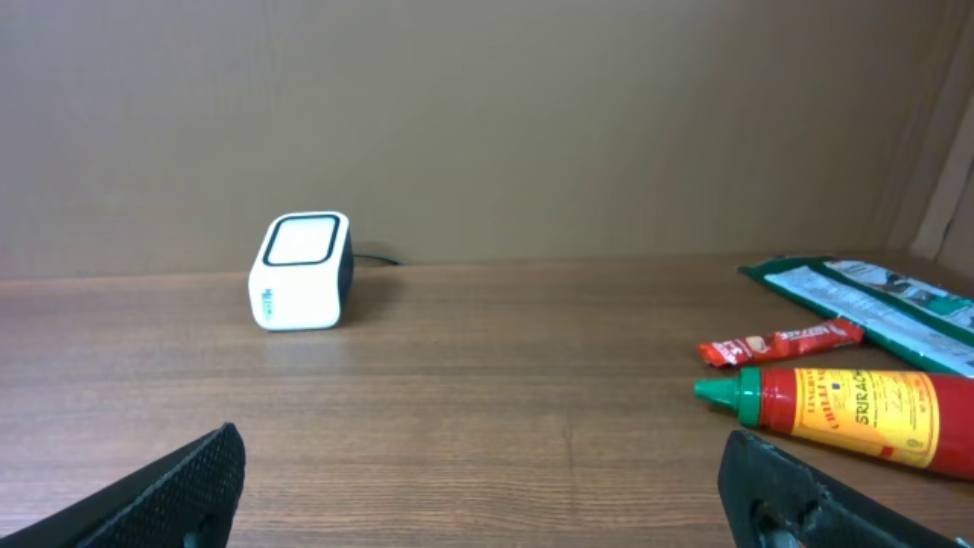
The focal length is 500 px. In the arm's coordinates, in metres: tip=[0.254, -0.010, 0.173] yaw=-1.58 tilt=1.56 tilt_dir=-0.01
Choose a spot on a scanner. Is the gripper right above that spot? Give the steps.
Scanner: pixel (302, 268)
Spot straight below the gripper: below the picture
Error right in the picture ≈ -0.187 m
Error up in the picture ≈ 0.372 m
Picture right, in the arm's axes = (cos(yaw), sin(yaw)) = (cos(-1.58), sin(-1.58)) = (-0.009, -1.000)
Picture up, in the arm's axes = (-sin(yaw), cos(yaw)) = (1.000, -0.009)
Move = error right × picture right + error up × picture up = -0.187 × (-0.009, -1.000) + 0.372 × (1.000, -0.009) = (0.374, 0.184) m
Goal = tip + move = (0.254, -0.010) + (0.374, 0.184) = (0.628, 0.174) m
Length of the move = √(0.374² + 0.184²) = 0.417 m
Lined up (within 0.02 m)? 0.417 ≥ 0.02, so no
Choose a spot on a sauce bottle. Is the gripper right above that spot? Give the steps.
Sauce bottle: pixel (853, 405)
Spot straight below the gripper: below the picture
Error right in the picture ≈ 0.232 m
Error up in the picture ≈ 0.179 m
Picture right, in the arm's axes = (cos(yaw), sin(yaw)) = (cos(-1.58), sin(-1.58)) = (-0.009, -1.000)
Picture up, in the arm's axes = (-sin(yaw), cos(yaw)) = (1.000, -0.009)
Move = error right × picture right + error up × picture up = 0.232 × (-0.009, -1.000) + 0.179 × (1.000, -0.009) = (0.177, -0.234) m
Goal = tip + move = (0.254, -0.010) + (0.177, -0.234) = (0.431, -0.244) m
Length of the move = √(0.177² + (-0.234)²) = 0.293 m
Lined up (within 0.02 m)? 0.293 ≥ 0.02, so no
